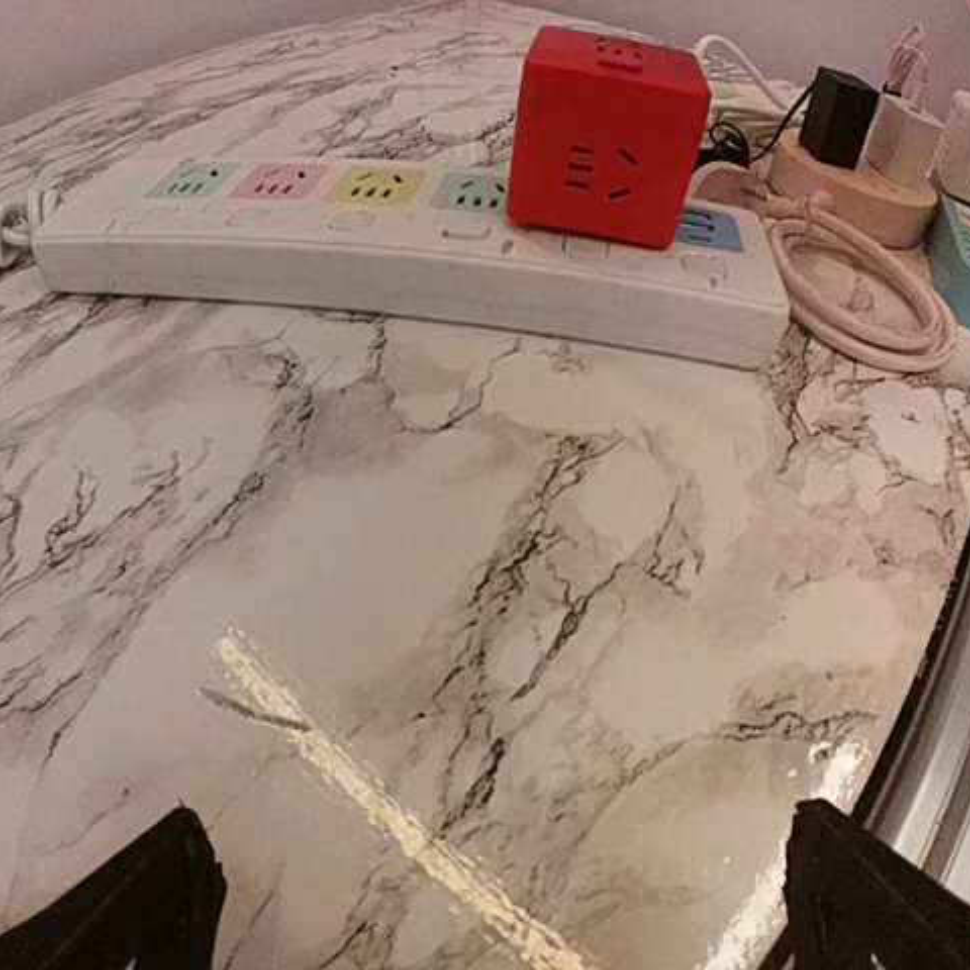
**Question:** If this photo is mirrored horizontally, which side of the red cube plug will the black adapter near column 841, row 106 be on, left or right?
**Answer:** left

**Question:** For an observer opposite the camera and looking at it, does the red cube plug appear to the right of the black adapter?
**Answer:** yes

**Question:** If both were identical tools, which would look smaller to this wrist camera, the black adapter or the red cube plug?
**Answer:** the black adapter

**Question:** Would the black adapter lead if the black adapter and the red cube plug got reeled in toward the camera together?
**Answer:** no

